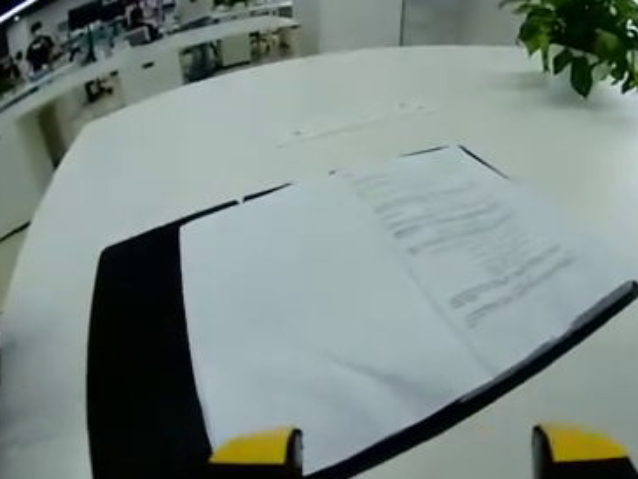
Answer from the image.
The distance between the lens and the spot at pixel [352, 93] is seven hundred one millimetres.
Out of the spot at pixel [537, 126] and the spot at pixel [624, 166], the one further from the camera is the spot at pixel [537, 126].
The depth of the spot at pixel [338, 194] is four hundred millimetres.
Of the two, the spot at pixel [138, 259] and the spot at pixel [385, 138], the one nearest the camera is the spot at pixel [138, 259].
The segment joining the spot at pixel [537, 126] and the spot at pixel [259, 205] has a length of four hundred eighty-seven millimetres.
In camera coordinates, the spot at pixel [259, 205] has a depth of four hundred eight millimetres.
